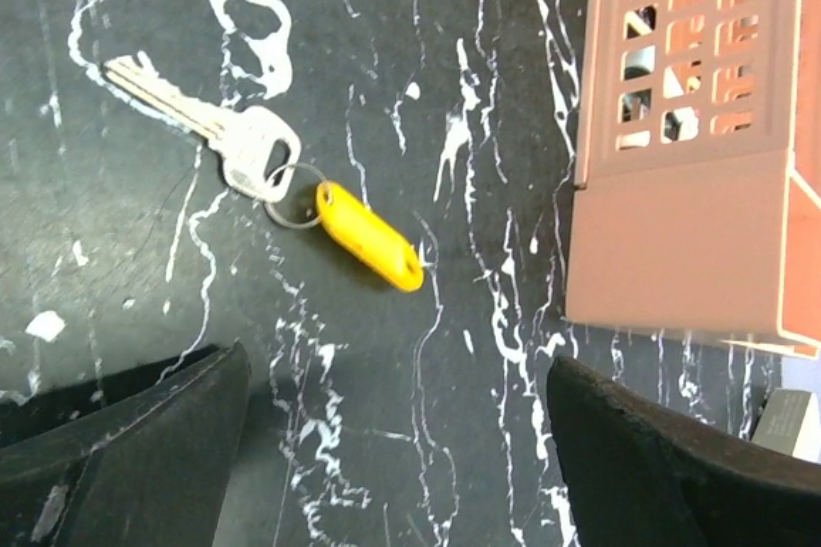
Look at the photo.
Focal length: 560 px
Operator: Does the yellow-tagged key at <348, 220> appear to the right of the jaws?
Robot: No.
Operator: Would the gripper be moving away from the white key at <245, 138> if it traveled left?
Robot: No.
Operator: In the direction the gripper is pointing, would moving 10cm leave the fingertips short of the yellow-tagged key at <348, 220>?
Robot: No.
